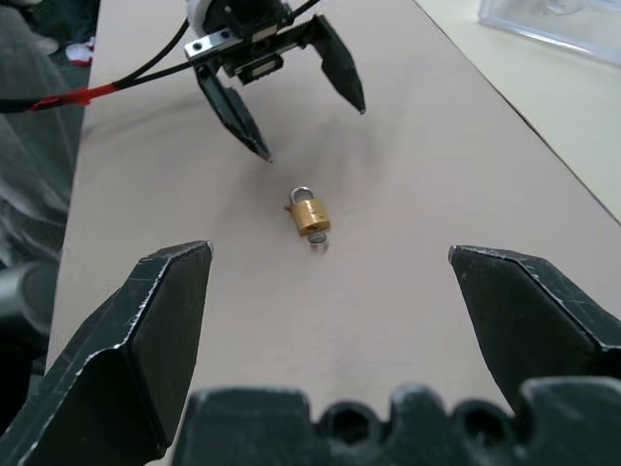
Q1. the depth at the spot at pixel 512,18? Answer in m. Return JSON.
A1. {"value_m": 0.395}

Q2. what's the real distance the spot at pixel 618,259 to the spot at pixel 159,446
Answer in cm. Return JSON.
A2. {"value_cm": 27.1}

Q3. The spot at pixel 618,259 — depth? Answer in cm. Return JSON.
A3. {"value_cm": 23.6}

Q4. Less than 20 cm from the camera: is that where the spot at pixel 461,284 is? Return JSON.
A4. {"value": true}

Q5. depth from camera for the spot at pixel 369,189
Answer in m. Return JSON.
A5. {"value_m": 0.273}

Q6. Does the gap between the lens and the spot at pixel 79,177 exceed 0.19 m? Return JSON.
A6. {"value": true}

